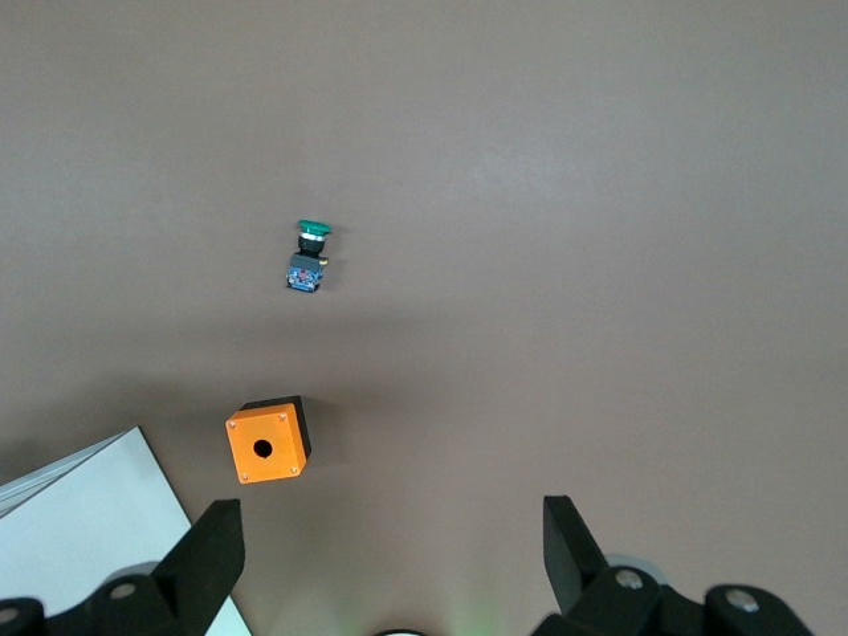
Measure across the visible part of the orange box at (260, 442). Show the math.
Real span ≈ 8.8 cm
Edge pixels: (230, 449), (307, 432)
Span in pixels = √((307 − 230)² + (449 − 432)²) = 79 px
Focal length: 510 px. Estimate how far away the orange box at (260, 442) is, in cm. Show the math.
Depth = focal length × real span ÷ span in pixels = 510 × 8.8 ÷ 79 = 56.8 cm
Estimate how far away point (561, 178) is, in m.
0.587
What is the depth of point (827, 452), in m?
0.640
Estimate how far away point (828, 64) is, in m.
0.561
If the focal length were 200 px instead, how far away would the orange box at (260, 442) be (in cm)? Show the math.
Depth = focal length × real span ÷ span in pixels = 200 × 8.8 ÷ 79 = 22.3 cm
